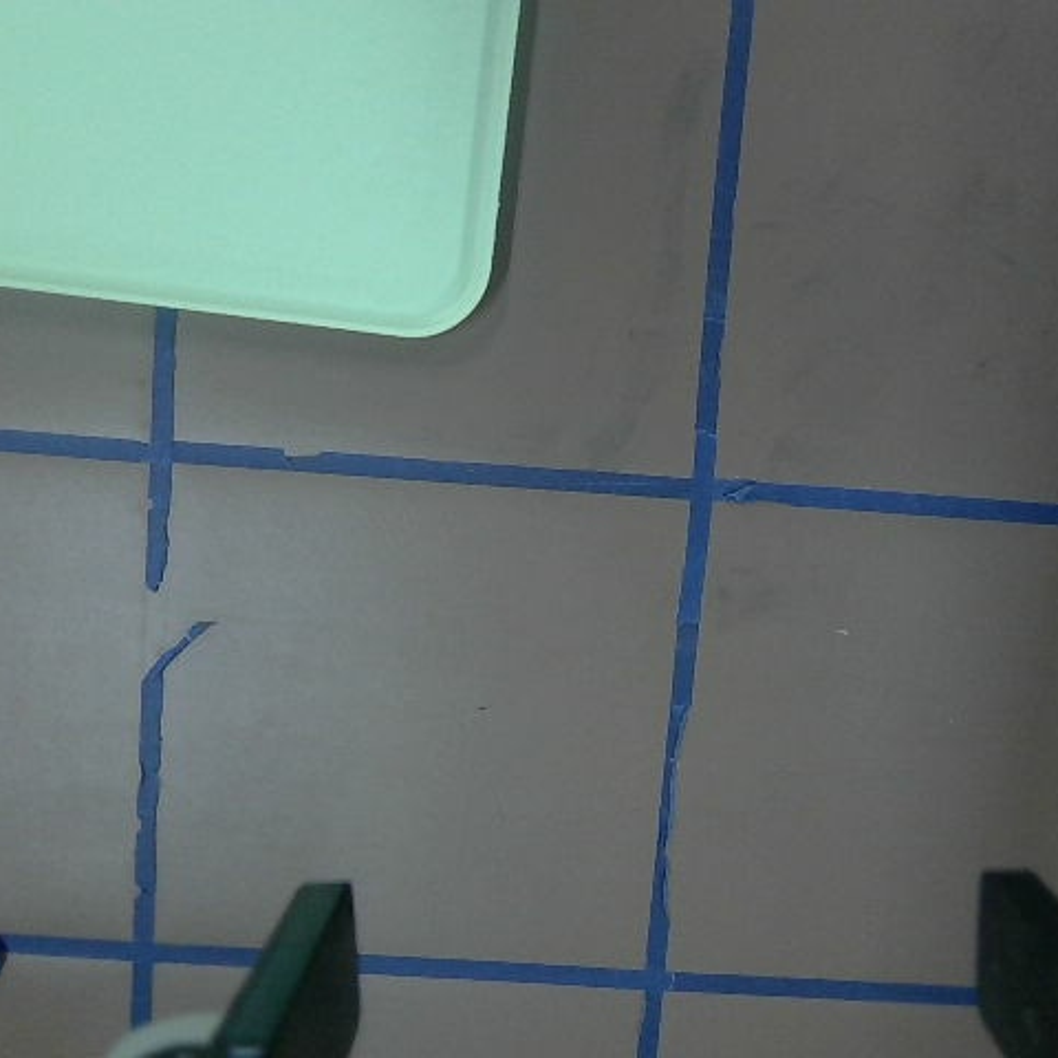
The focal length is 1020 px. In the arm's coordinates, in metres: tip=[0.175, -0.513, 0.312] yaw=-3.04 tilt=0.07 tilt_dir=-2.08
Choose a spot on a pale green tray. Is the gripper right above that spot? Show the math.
Pale green tray: pixel (278, 159)
Going straight down, the gripper lands at: (589, 627)
Offset right in the image ≈ -0.130 m
Offset up in the image ≈ 0.210 m
Image right, in the arm's axes = (cos(yaw), sin(yaw)) = (cos(-3.04), sin(-3.04)) = (-0.995, -0.101)
Image up, in the arm's axes = (-sin(yaw), cos(yaw)) = (0.101, -0.995)
Move = offset right × image right + offset up × image up = -0.130 × (-0.995, -0.101) + 0.210 × (0.101, -0.995) = (0.151, -0.196) m
Goal = tip + move = (0.175, -0.513) + (0.151, -0.196) = (0.326, -0.709) m
Distance to move = √(0.151² + (-0.196)²) = 0.247 m
Lined up (within 0.02 m)? 0.247 ≥ 0.02, so no
